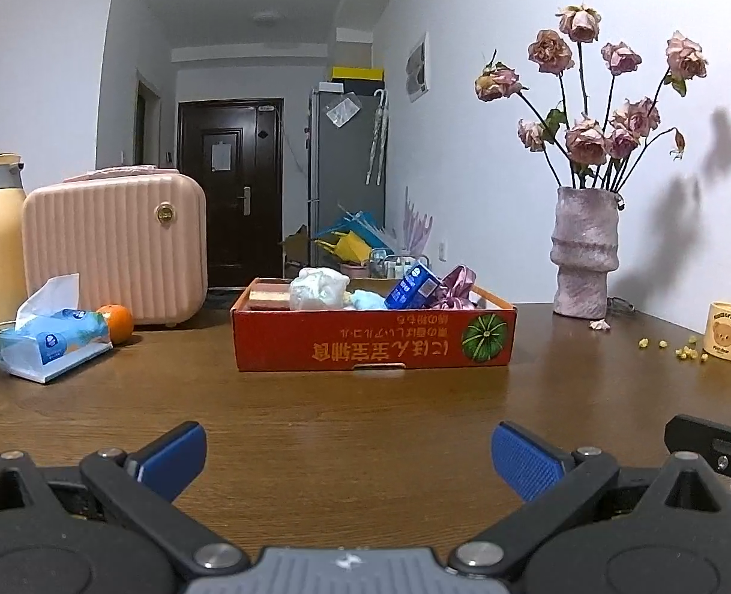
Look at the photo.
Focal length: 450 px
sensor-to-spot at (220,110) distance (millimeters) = 4547
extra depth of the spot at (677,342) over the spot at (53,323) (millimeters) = 173
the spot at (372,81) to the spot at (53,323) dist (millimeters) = 3254
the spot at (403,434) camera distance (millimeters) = 366
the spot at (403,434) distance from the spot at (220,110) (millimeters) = 5009
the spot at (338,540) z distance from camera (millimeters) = 232
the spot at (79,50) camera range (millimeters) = 2209
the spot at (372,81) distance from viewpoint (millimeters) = 3193
